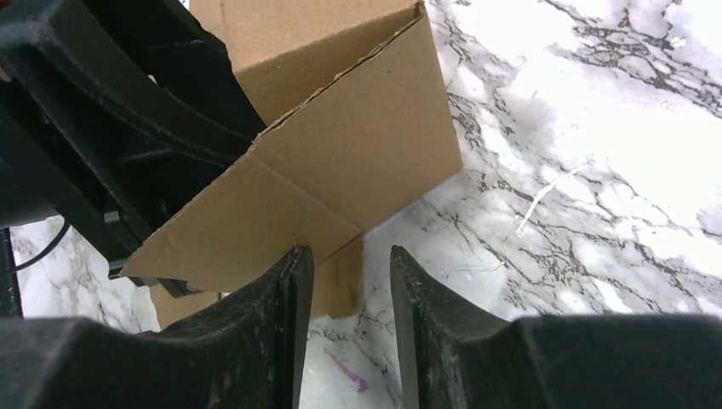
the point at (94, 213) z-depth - 0.111 meters
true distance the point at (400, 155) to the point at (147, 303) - 0.183 meters
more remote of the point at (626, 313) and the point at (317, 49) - the point at (626, 313)
